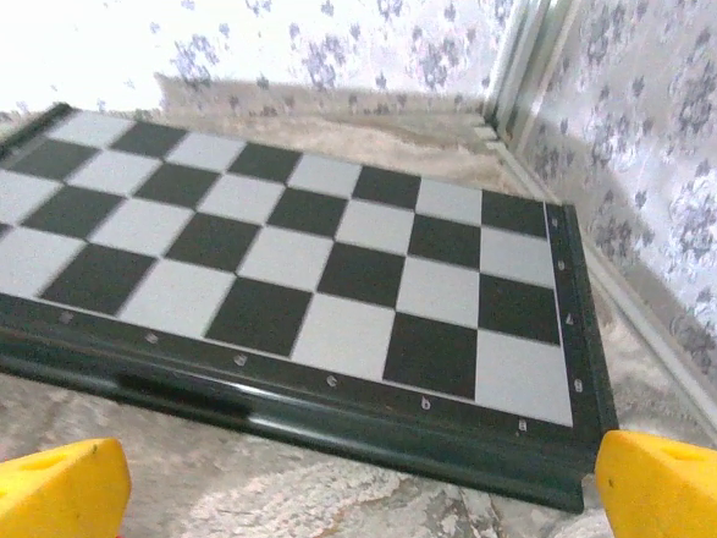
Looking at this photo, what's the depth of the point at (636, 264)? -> approximately 38.7 cm
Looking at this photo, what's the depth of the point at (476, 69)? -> approximately 49.2 cm
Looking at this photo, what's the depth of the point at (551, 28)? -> approximately 44.7 cm
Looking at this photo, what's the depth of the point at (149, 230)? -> approximately 24.9 cm
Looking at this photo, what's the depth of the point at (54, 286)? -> approximately 21.6 cm
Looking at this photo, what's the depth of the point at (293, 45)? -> approximately 43.3 cm
